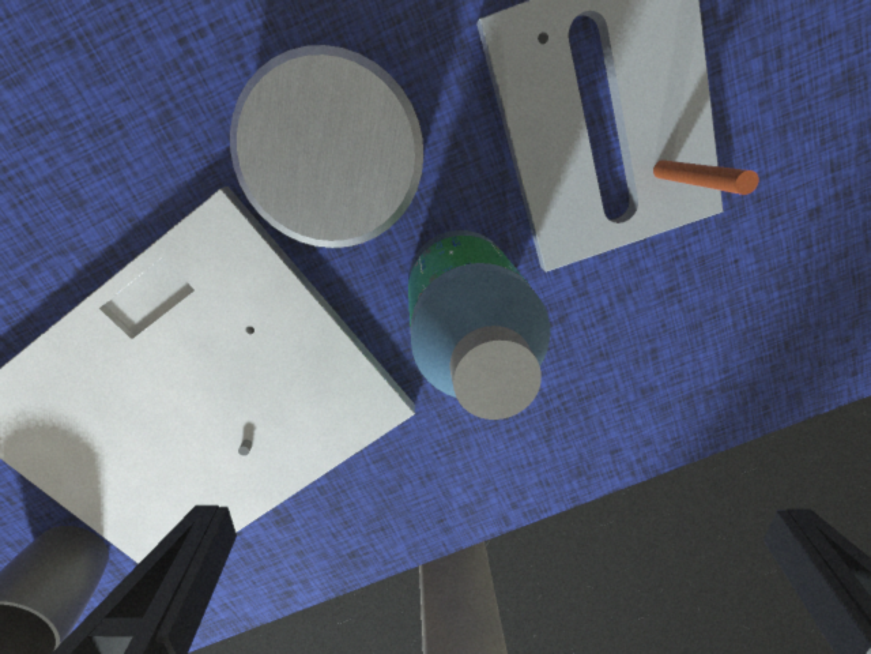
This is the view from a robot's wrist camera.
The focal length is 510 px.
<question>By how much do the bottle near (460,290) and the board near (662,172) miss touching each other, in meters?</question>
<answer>Approx. 0.017 m.</answer>
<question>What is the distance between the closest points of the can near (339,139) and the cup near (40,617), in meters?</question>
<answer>Approx. 0.245 m.</answer>
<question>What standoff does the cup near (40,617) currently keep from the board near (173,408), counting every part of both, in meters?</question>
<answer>Approx. 0.012 m.</answer>
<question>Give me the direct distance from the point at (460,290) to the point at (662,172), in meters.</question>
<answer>Approx. 0.133 m.</answer>
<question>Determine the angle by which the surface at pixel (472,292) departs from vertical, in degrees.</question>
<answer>Approx. 33°.</answer>
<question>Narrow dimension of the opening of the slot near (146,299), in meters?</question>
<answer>Approx. 0.022 m.</answer>
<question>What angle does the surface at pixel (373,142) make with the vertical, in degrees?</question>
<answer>Approx. 90°.</answer>
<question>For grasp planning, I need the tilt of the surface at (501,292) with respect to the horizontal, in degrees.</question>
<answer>Approx. 57°.</answer>
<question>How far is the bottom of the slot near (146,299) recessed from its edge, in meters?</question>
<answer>Approx. 0.004 m.</answer>
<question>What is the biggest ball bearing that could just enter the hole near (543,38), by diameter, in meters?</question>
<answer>Approx. 0.005 m.</answer>
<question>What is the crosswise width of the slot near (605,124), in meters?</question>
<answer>Approx. 0.019 m.</answer>
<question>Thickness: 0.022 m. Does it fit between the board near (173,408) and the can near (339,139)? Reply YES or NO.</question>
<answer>NO.</answer>
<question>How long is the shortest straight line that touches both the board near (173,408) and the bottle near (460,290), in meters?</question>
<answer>Approx. 0.038 m.</answer>
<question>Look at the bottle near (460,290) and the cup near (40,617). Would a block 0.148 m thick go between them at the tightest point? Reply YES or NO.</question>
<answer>YES.</answer>
